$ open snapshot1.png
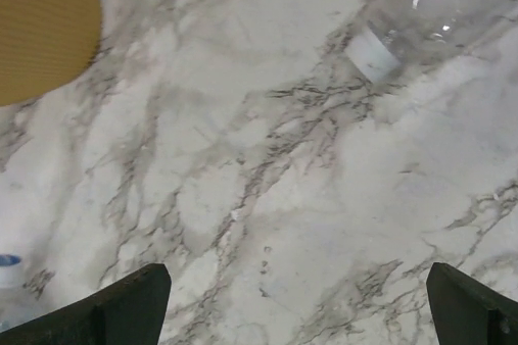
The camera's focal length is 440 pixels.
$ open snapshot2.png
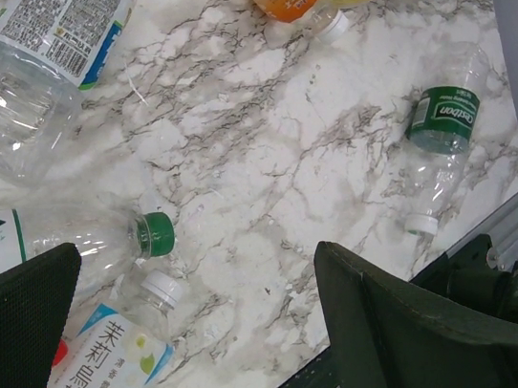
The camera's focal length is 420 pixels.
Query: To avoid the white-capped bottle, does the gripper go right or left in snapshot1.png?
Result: left
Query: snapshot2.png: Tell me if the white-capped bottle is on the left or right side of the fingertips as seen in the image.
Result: left
